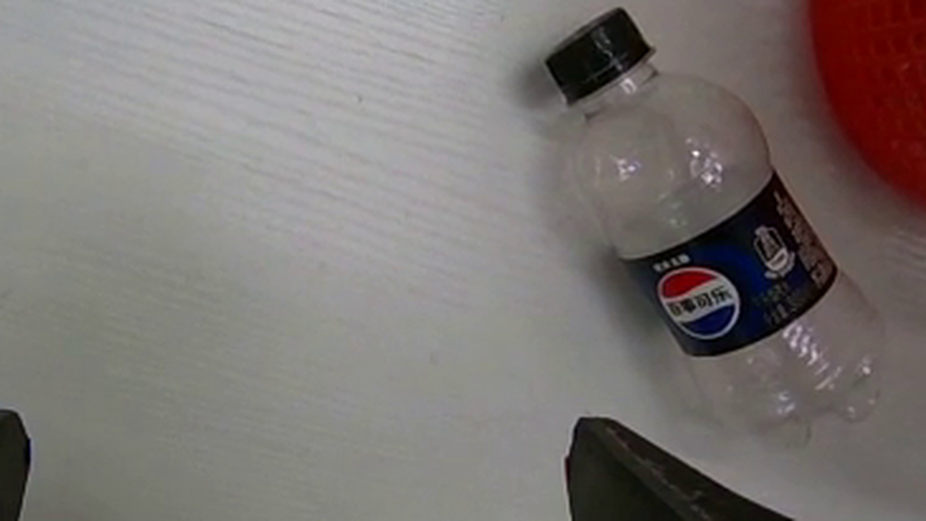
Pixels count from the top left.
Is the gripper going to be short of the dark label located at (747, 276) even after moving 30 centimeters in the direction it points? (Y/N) N
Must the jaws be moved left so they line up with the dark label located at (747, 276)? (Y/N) N
